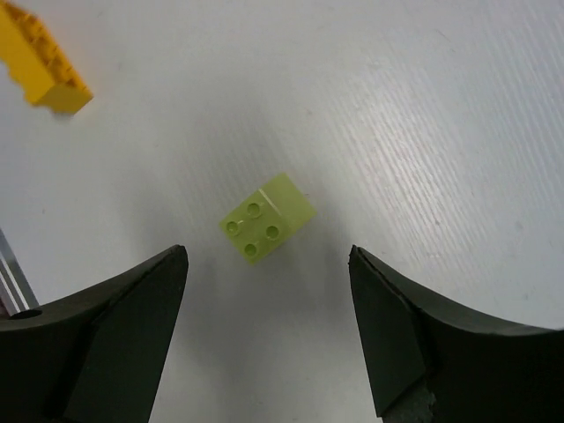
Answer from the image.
(1) Which side edge of the image does the small pale green brick located at (277, 209) manage to be nearer to than the orange-yellow lego located at (38, 65), left or right?
1. right
2. left
Solution: 1
(2) Reading the picture like a line of English text, which of the small pale green brick located at (277, 209) or the orange-yellow lego located at (38, 65) would you reach first?
1. the orange-yellow lego
2. the small pale green brick
Solution: 1
(3) If paint floods the photo upward from the bottom, does the orange-yellow lego located at (38, 65) stay clear of it longer than the small pale green brick located at (277, 209)?
1. yes
2. no
Solution: 1
(4) Suppose the wrist-camera picture is spun 180 degrees. Of the orange-yellow lego located at (38, 65) or the small pale green brick located at (277, 209), which ends up closer to the image's bottom?
1. the small pale green brick
2. the orange-yellow lego
Solution: 2
